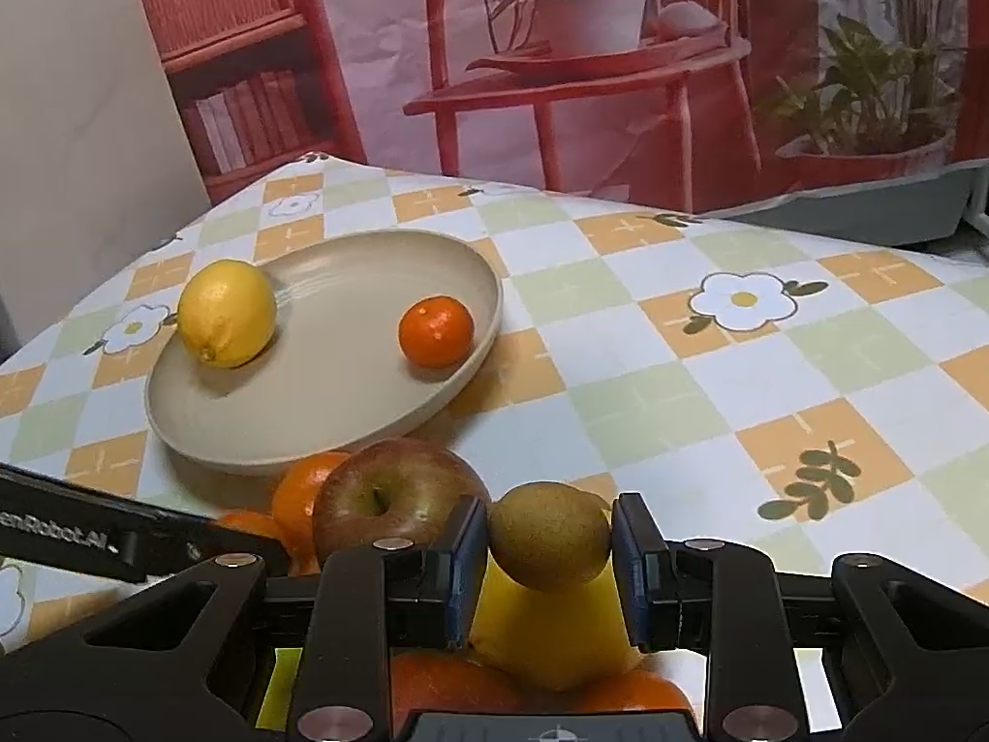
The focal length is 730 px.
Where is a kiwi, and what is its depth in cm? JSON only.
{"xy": [549, 537], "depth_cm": 13.6}
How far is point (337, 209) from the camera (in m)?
0.54
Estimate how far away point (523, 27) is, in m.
0.83
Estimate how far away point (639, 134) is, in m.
0.95
